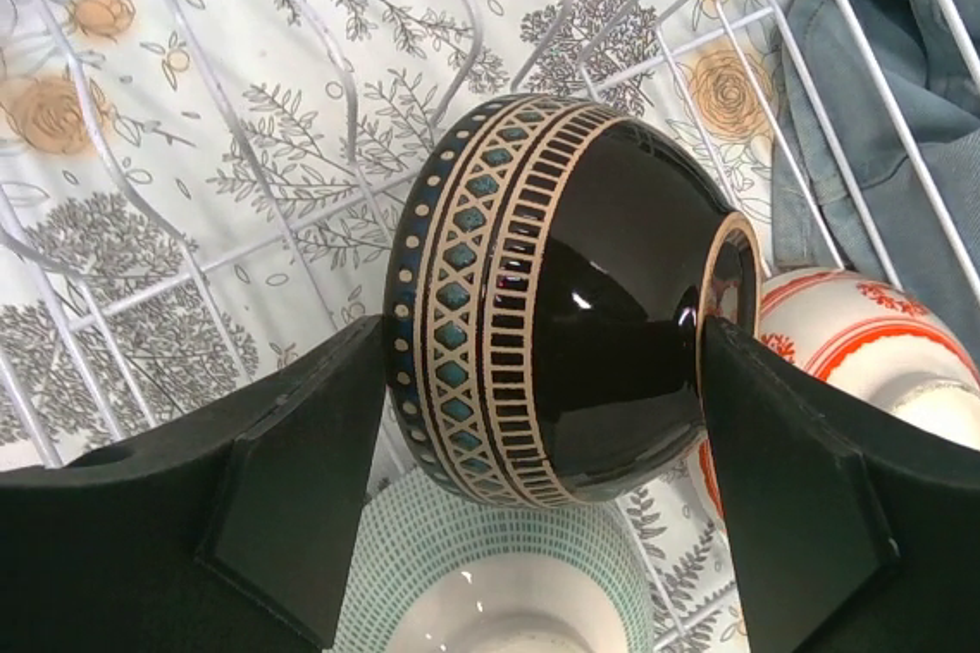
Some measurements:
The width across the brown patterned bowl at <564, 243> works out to sixty-nine millimetres.
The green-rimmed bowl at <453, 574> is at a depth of one hundred eighty-five millimetres.
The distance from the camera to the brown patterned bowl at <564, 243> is one hundred thirty-three millimetres.
